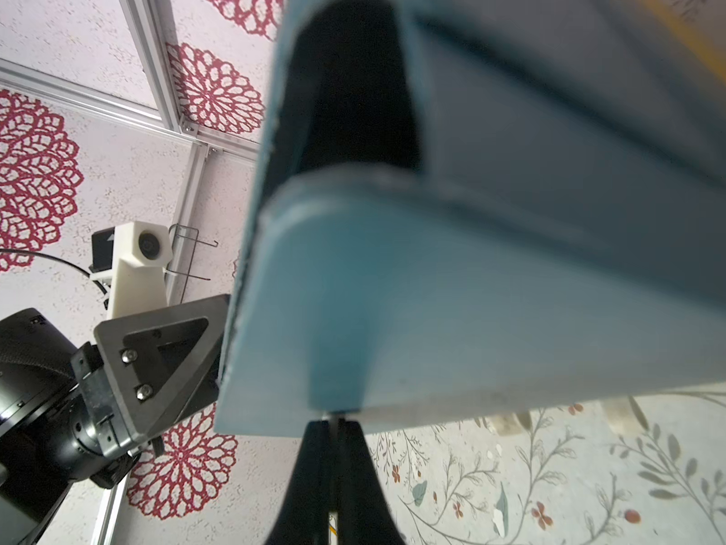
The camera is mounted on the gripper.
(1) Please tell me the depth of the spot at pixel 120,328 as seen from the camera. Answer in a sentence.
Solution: It's 16.6 centimeters away.
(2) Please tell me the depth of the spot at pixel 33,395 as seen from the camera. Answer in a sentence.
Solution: It's 19.3 centimeters away.
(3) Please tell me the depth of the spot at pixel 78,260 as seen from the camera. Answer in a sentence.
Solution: It's 52.3 centimeters away.
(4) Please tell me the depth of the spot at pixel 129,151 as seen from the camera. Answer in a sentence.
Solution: It's 57.3 centimeters away.
